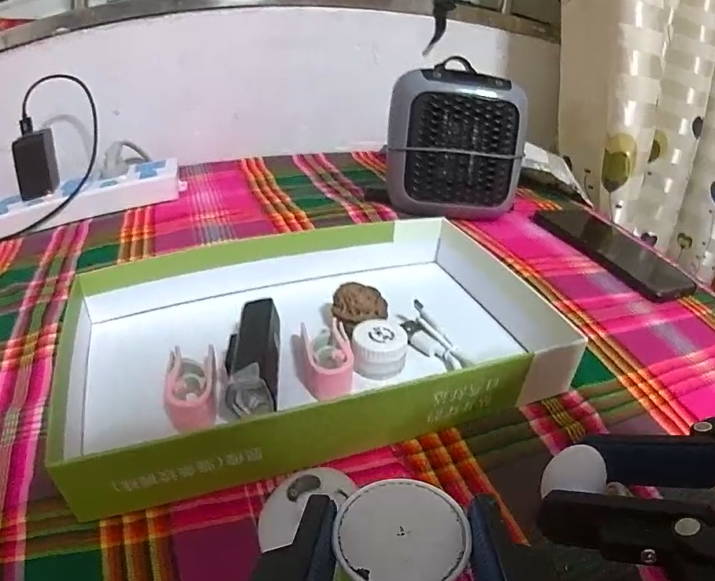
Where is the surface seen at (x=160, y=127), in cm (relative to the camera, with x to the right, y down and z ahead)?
(-23.7, -20.4, 53.2)

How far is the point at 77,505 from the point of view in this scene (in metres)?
0.15

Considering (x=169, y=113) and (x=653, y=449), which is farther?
(x=169, y=113)

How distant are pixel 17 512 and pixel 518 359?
23.2 centimetres

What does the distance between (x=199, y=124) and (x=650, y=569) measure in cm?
60.0

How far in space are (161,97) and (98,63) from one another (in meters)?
0.09

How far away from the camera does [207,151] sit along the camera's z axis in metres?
0.57

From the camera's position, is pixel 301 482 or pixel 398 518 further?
pixel 301 482

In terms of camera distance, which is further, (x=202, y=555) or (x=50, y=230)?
(x=50, y=230)

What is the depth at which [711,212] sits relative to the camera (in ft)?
2.53

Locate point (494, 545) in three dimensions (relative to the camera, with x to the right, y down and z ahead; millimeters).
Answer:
(27, 51, 85)

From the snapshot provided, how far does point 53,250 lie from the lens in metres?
0.37

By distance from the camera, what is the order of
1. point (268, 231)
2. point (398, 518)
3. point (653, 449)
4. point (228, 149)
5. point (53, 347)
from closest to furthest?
point (398, 518)
point (653, 449)
point (53, 347)
point (268, 231)
point (228, 149)

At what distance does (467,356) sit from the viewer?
0.814 feet

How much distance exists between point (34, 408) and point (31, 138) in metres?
0.32

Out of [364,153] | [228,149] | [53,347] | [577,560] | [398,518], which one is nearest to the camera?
[398,518]

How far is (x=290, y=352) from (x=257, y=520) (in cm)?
10.1

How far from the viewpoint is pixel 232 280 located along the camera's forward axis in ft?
0.97

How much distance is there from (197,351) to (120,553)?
120mm

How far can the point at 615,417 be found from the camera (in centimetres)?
22.2

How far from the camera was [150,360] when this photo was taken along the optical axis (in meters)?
0.24

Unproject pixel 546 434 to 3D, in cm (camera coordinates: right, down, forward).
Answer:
(9.0, 6.7, 21.0)

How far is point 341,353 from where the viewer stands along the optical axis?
0.23 metres
